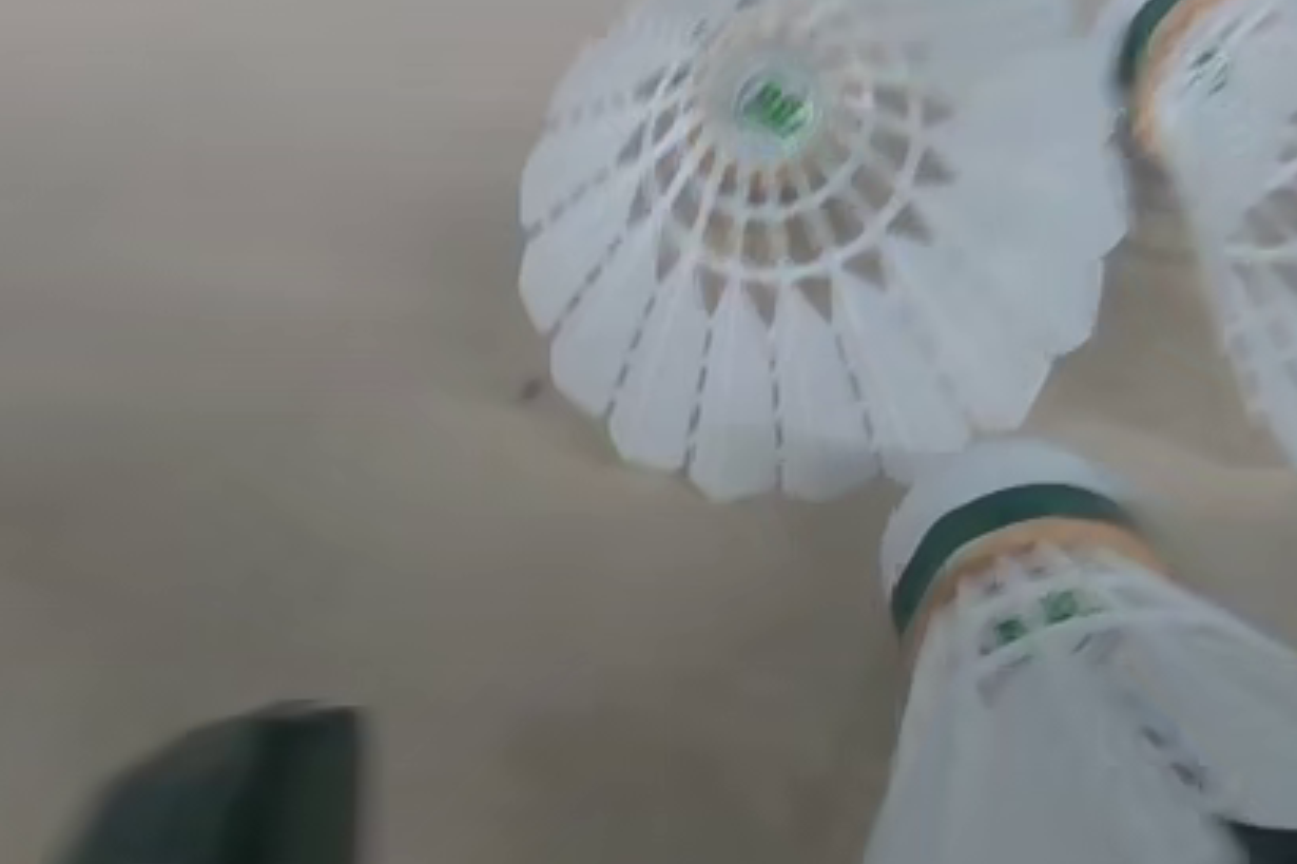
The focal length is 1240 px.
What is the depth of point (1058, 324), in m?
0.138
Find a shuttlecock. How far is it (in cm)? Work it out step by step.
Location: (827, 188)
Edge pixels: (532, 313), (1107, 108)
Size in pixels = sqrt((1107 - 532)^2 + (313 - 108)^2) = 610 px
Real size ≈ 7.1 cm
Depth = focal length * real size / size in pixels = 1240 * 7.1 / 610 = 14.4 cm
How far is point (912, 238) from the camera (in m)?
0.147
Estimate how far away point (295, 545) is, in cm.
14.8
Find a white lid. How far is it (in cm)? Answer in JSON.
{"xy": [982, 469], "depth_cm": 13.0}
